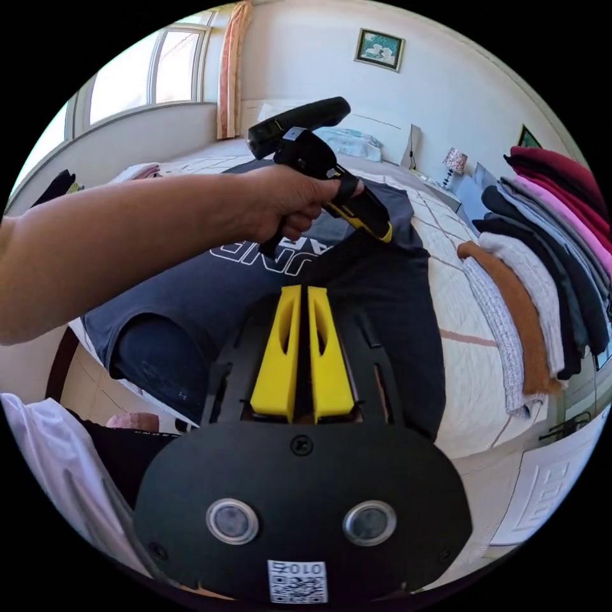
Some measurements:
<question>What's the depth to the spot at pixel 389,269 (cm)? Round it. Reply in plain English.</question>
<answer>The spot at pixel 389,269 has a depth from the camera of 23 centimetres.</answer>
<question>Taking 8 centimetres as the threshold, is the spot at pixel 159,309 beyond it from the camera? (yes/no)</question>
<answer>Yes.</answer>
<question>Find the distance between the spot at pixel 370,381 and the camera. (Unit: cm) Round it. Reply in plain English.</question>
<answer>The distance between the lens and the spot at pixel 370,381 is 7 centimetres.</answer>
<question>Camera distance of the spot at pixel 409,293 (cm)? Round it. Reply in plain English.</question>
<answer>The range from the camera to the spot at pixel 409,293 is 21 centimetres.</answer>
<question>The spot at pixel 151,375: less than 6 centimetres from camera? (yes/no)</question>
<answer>No.</answer>
